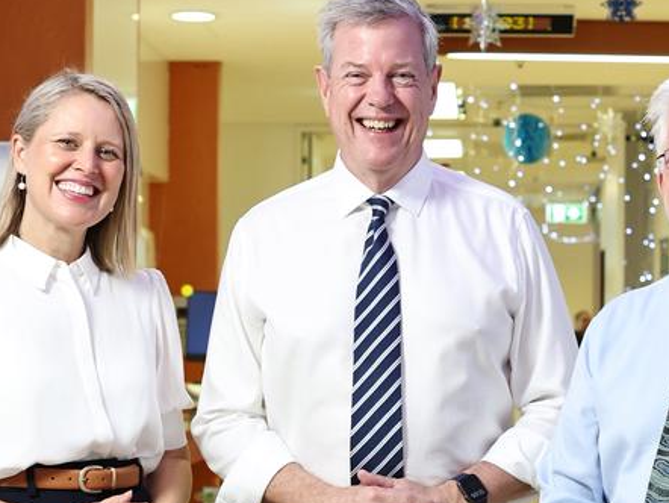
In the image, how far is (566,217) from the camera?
66.8 ft

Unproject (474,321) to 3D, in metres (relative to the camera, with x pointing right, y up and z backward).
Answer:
(0.24, -0.12, -2.45)

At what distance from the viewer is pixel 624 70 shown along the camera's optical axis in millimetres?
10514

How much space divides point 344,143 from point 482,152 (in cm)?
1285

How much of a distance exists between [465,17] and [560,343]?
5.85 meters

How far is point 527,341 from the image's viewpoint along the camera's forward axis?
8.17 ft

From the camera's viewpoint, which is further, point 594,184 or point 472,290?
point 594,184

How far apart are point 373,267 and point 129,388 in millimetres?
462

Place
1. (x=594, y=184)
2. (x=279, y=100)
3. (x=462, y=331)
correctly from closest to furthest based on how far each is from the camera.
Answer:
1. (x=462, y=331)
2. (x=279, y=100)
3. (x=594, y=184)

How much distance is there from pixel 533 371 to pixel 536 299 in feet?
0.41

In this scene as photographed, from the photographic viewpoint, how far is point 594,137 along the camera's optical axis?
14814 millimetres

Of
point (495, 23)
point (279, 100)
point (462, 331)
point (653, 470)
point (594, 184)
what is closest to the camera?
point (653, 470)

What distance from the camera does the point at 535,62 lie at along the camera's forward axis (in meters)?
10.1

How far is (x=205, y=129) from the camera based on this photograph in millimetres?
11379

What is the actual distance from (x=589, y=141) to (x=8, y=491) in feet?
44.0

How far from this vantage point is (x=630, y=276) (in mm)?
14121

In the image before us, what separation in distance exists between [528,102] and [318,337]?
1031 cm

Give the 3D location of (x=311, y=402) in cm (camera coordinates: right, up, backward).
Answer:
(-4, -25, -245)

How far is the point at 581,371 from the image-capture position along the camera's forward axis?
2225 millimetres

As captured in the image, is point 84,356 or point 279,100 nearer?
point 84,356

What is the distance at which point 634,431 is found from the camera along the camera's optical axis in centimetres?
210

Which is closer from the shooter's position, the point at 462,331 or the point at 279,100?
the point at 462,331

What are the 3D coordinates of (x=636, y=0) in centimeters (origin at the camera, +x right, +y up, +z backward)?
(153, 127, -735)
